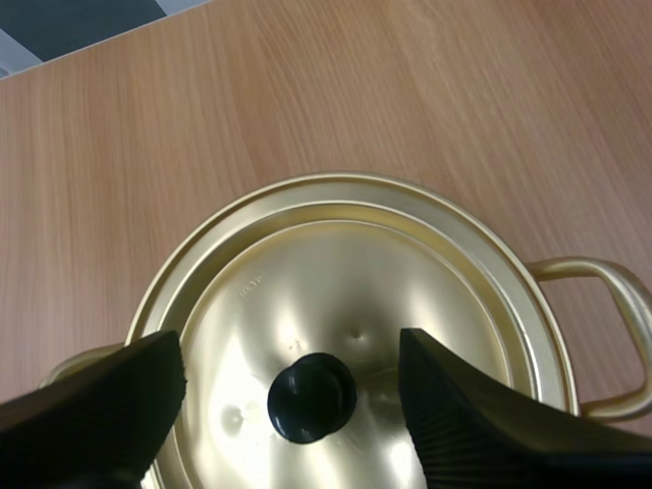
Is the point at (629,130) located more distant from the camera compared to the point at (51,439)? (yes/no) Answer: Yes.
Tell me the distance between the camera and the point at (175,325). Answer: Estimated at 16.4 centimeters.
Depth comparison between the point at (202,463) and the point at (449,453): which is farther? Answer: Looks like the point at (202,463).
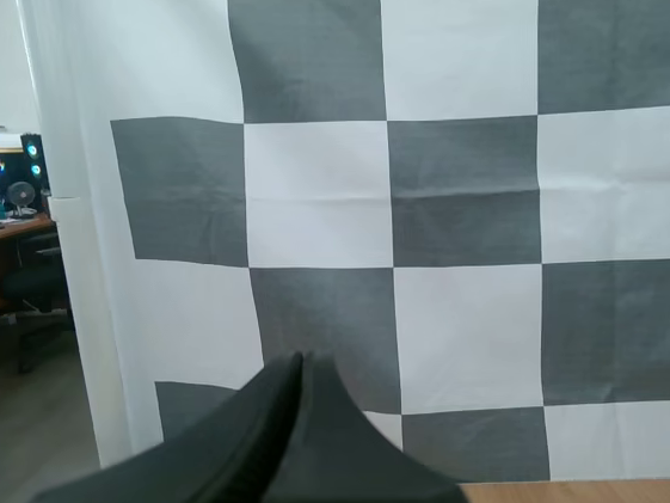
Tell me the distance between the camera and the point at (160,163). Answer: Estimated at 52.5 centimeters.
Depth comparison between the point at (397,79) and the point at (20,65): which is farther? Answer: Looks like the point at (20,65).
